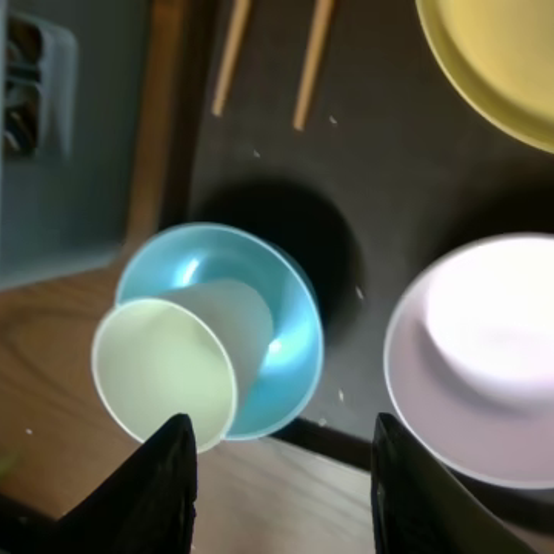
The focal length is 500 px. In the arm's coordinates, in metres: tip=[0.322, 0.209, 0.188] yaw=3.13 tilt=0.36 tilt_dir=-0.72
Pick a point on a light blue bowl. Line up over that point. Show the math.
Light blue bowl: pixel (200, 253)
Where the gripper would land: (375, 271)
Error right in the picture ≈ -0.101 m
Error up in the picture ≈ 0.006 m
Picture right, in the arm's axes = (cos(yaw), sin(yaw)) = (cos(3.13), sin(3.13)) = (-1.000, 0.012)
Picture up, in the arm's axes = (-sin(yaw), cos(yaw)) = (-0.012, -1.000)
Move = error right · picture right + error up · picture up = -0.101 · (-1.000, 0.012) + 0.006 · (-0.012, -1.000) = (0.101, -0.007) m
Target = tip + move = (0.322, 0.209) + (0.101, -0.007) = (0.423, 0.202) m
Length of the move = √(0.101² + (-0.007)²) = 0.101 m
Lined up already (within 0.02 m)? 0.101 ≥ 0.02, so no
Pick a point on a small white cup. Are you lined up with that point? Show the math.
Small white cup: pixel (180, 340)
Where the gripper would land: (375, 271)
Error right in the picture ≈ -0.093 m
Error up in the picture ≈ -0.032 m
Picture right, in the arm's axes = (cos(yaw), sin(yaw)) = (cos(3.13), sin(3.13)) = (-1.000, 0.012)
Picture up, in the arm's axes = (-sin(yaw), cos(yaw)) = (-0.012, -1.000)
Move = error right · picture right + error up · picture up = -0.093 · (-1.000, 0.012) + (-0.032) · (-0.012, -1.000) = (0.093, 0.031) m
Target = tip + move = (0.322, 0.209) + (0.093, 0.031) = (0.415, 0.240) m
Length of the move = √(0.093² + 0.031²) = 0.098 m
Lined up (within 0.02 m)? 0.098 ≥ 0.02, so no
